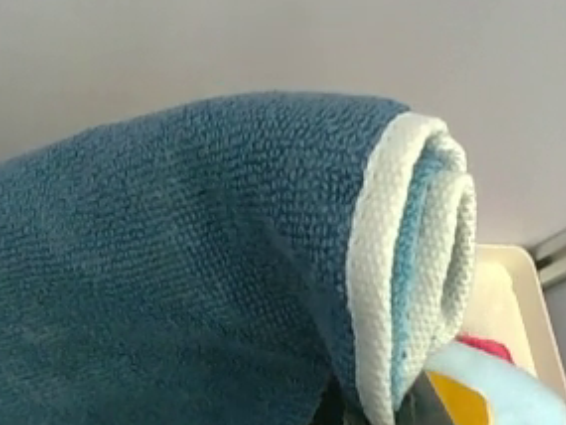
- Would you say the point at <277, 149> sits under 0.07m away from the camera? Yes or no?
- No
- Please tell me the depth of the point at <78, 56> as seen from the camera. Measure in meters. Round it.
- 0.30m, roughly.
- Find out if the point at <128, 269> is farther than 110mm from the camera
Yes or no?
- Yes
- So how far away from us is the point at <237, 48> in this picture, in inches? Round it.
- 12in, roughly.
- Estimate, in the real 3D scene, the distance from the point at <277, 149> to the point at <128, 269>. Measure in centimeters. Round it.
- approx 4cm
